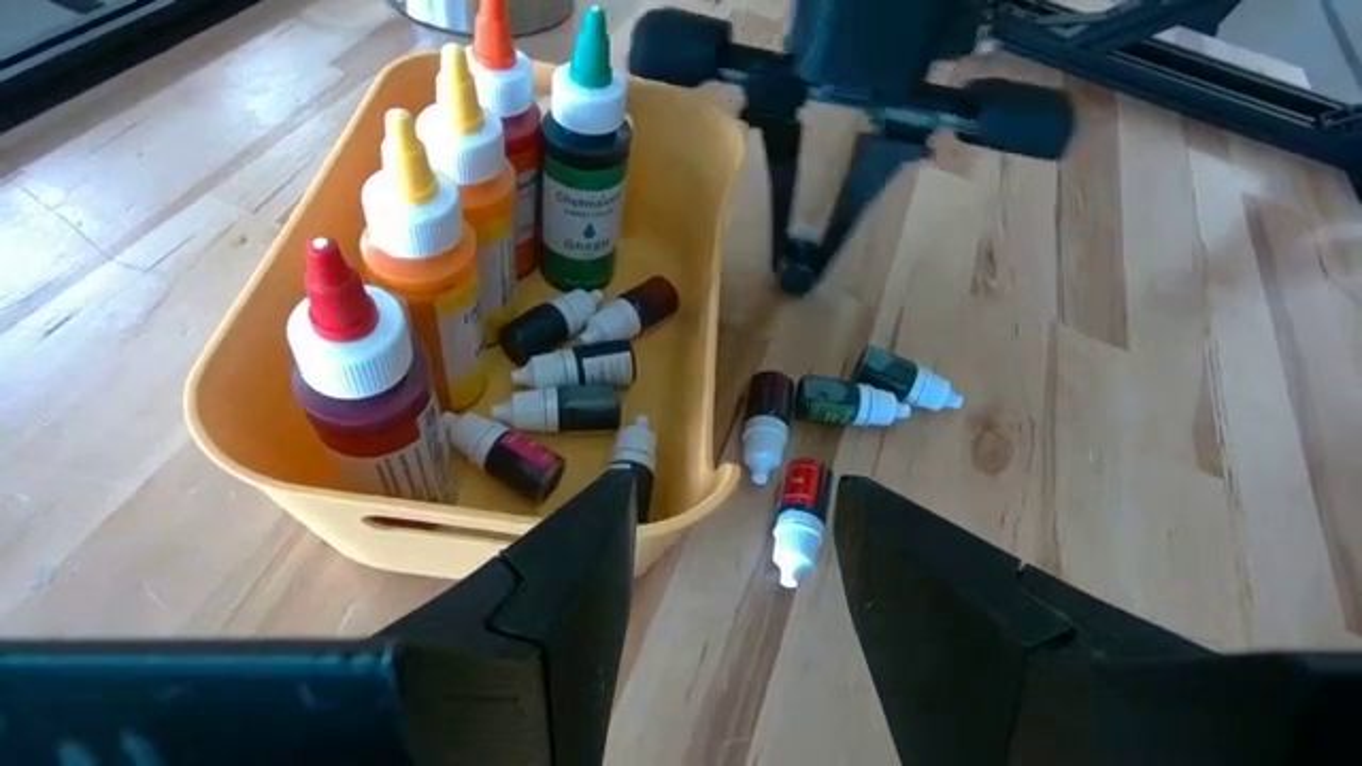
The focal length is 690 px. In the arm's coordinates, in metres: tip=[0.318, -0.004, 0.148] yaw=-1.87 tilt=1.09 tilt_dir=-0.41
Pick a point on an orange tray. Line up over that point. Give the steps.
Orange tray: pixel (405, 535)
Going straight down, the gripper lands at: (626, 750)
Error right in the picture ≈ -0.069 m
Error up in the picture ≈ 0.034 m
Picture right, in the arm's axes = (cos(yaw), sin(yaw)) = (cos(-1.87), sin(-1.87)) = (-0.295, -0.956)
Picture up, in the arm's axes = (-sin(yaw), cos(yaw)) = (0.956, -0.295)
Move = error right · picture right + error up · picture up = -0.069 · (-0.295, -0.956) + 0.034 · (0.956, -0.295) = (0.053, 0.056) m
Goal = tip + move = (0.318, -0.004) + (0.053, 0.056) = (0.371, 0.052) m
Distance to move = √(0.053² + 0.056²) = 0.077 m
Lined up before moving (within 0.02 m)? 0.077 ≥ 0.02, so no
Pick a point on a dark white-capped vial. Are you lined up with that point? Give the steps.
Dark white-capped vial: pixel (575, 407)
Going straight down, the gripper lands at: (626, 750)
Error right in the picture ≈ -0.028 m
Error up in the picture ≈ 0.113 m
Picture right, in the arm's axes = (cos(yaw), sin(yaw)) = (cos(-1.87), sin(-1.87)) = (-0.295, -0.956)
Picture up, in the arm's axes = (-sin(yaw), cos(yaw)) = (0.956, -0.295)
Move = error right · picture right + error up · picture up = -0.028 · (-0.295, -0.956) + 0.113 · (0.956, -0.295) = (0.116, -0.007) m
Goal = tip + move = (0.318, -0.004) + (0.116, -0.007) = (0.434, -0.011) m
Distance to move = √(0.116² + (-0.007)²) = 0.116 m
Lined up (within 0.02 m)? 0.116 ≥ 0.02, so no
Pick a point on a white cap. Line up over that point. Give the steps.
White cap: pixel (347, 369)
Going straight down, the gripper lands at: (626, 750)
Error right in the picture ≈ -0.084 m
Error up in the picture ≈ 0.055 m
Picture right, in the arm's axes = (cos(yaw), sin(yaw)) = (cos(-1.87), sin(-1.87)) = (-0.295, -0.956)
Picture up, in the arm's axes = (-sin(yaw), cos(yaw)) = (0.956, -0.295)
Move = error right · picture right + error up · picture up = -0.084 · (-0.295, -0.956) + 0.055 · (0.956, -0.295) = (0.077, 0.064) m
Goal = tip + move = (0.318, -0.004) + (0.077, 0.064) = (0.395, 0.060) m
Distance to move = √(0.077² + 0.064²) = 0.100 m
Lined up before moving (within 0.02 m)? 0.100 ≥ 0.02, so no
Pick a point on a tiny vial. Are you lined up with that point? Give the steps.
Tiny vial: pixel (645, 305)
Going straight down, the gripper lands at: (626, 750)
Error right in the picture ≈ -0.004 m
Error up in the picture ≈ 0.167 m
Picture right, in the arm's axes = (cos(yaw), sin(yaw)) = (cos(-1.87), sin(-1.87)) = (-0.295, -0.956)
Picture up, in the arm's axes = (-sin(yaw), cos(yaw)) = (0.956, -0.295)
Move = error right · picture right + error up · picture up = -0.004 · (-0.295, -0.956) + 0.167 · (0.956, -0.295) = (0.161, -0.045) m
Goal = tip + move = (0.318, -0.004) + (0.161, -0.045) = (0.479, -0.049) m
Distance to move = √(0.161² + (-0.045)²) = 0.167 m
Lined up (within 0.02 m)? 0.167 ≥ 0.02, so no
